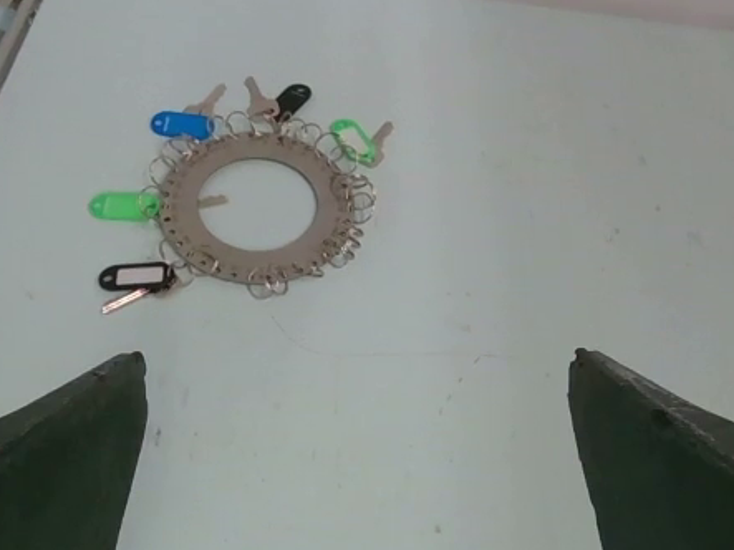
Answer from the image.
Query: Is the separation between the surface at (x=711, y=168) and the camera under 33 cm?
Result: No.
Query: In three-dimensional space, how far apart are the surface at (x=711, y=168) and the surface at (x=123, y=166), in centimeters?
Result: 47.7 cm.
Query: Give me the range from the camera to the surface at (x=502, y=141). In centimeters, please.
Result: 58.9 cm.
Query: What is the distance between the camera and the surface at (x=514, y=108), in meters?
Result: 0.614 m.
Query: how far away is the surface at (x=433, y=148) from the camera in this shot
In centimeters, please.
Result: 57.5 cm.
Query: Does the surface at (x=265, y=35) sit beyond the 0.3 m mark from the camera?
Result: Yes.
